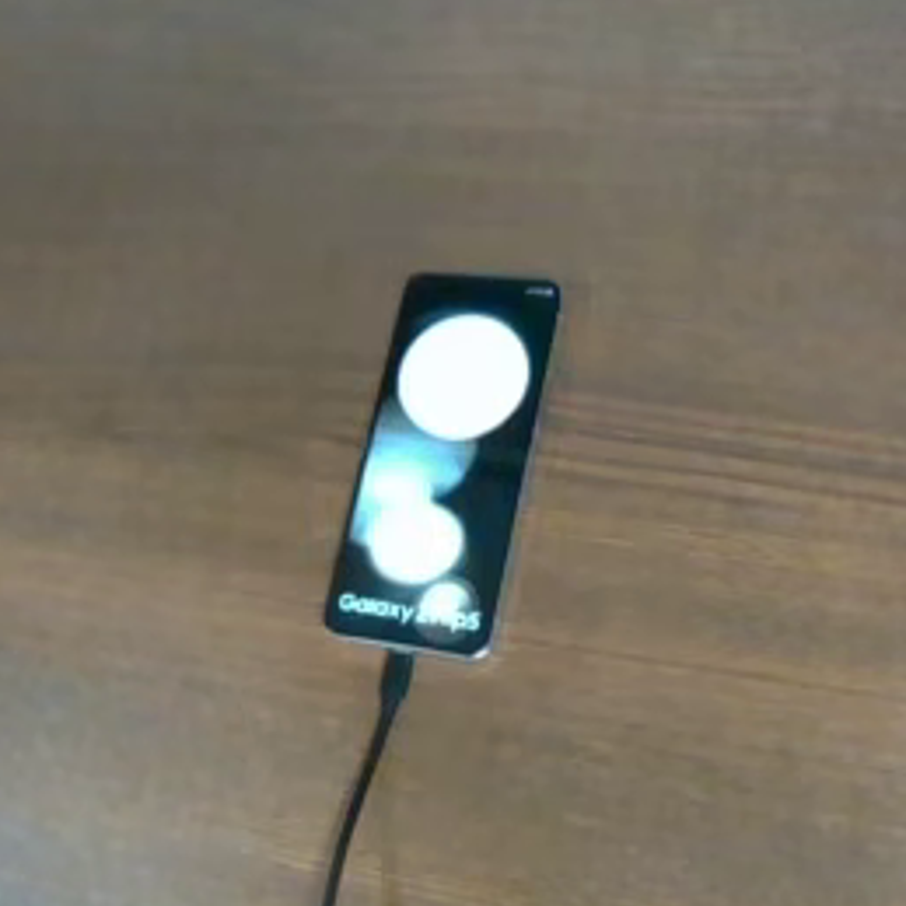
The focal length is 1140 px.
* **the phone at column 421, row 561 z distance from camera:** 0.467 metres
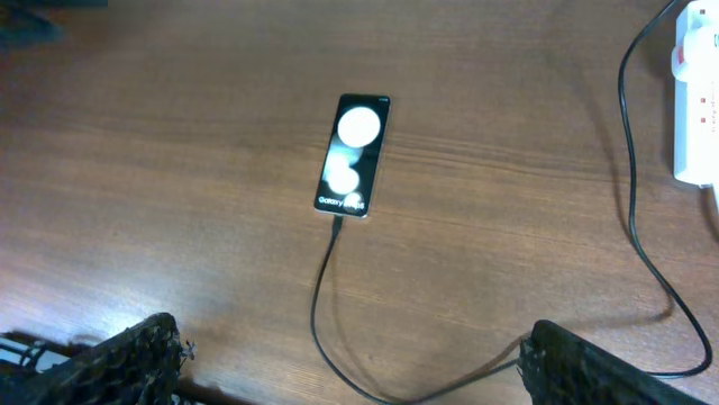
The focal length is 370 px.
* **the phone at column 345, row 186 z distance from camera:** 0.467 metres
